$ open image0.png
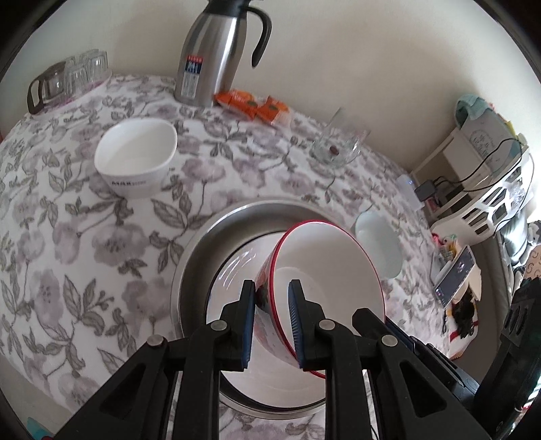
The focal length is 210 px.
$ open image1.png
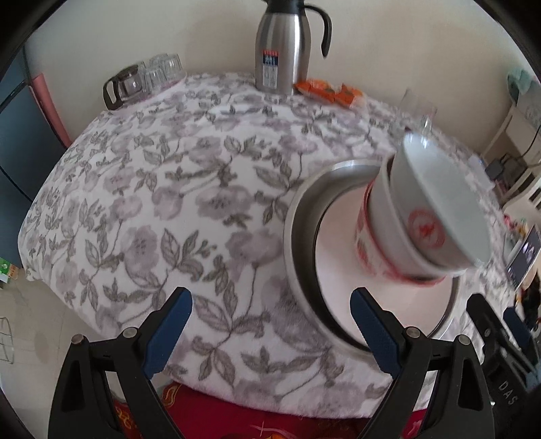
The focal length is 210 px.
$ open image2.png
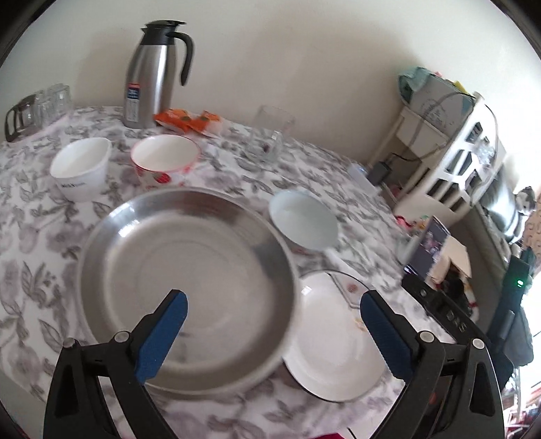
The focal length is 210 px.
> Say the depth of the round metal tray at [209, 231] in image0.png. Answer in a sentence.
Relative to the camera, the round metal tray at [209, 231] in image0.png sits at a depth of 19.0 cm.
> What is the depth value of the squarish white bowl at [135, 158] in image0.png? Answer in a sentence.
The squarish white bowl at [135, 158] in image0.png has a depth from the camera of 25.7 cm.
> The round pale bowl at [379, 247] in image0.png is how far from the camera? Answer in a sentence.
The round pale bowl at [379, 247] in image0.png has a depth from the camera of 32.7 cm.
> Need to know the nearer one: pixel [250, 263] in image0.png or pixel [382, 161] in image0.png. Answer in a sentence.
Between pixel [250, 263] in image0.png and pixel [382, 161] in image0.png, the one that comes first in depth is pixel [250, 263] in image0.png.
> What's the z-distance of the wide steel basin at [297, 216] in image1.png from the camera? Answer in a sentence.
Looking through the camera, the wide steel basin at [297, 216] in image1.png is about 19.9 cm away.
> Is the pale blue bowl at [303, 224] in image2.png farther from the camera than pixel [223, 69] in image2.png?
no
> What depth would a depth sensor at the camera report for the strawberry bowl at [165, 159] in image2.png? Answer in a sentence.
The strawberry bowl at [165, 159] in image2.png sits 35.0 cm from the camera.
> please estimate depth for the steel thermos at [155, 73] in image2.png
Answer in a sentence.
The range from the camera to the steel thermos at [155, 73] in image2.png is 34.5 cm.
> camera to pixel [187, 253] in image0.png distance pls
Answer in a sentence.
Pixel [187, 253] in image0.png has a depth from the camera of 17.2 cm.
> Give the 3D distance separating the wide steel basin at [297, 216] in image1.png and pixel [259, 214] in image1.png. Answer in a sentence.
Pixel [259, 214] in image1.png lies at a distance from the wide steel basin at [297, 216] in image1.png of about 8.1 cm.
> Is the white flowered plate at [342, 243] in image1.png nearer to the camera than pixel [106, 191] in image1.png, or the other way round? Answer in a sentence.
Measured from the camera, the closer of pixel [106, 191] in image1.png and the white flowered plate at [342, 243] in image1.png is the white flowered plate at [342, 243] in image1.png.
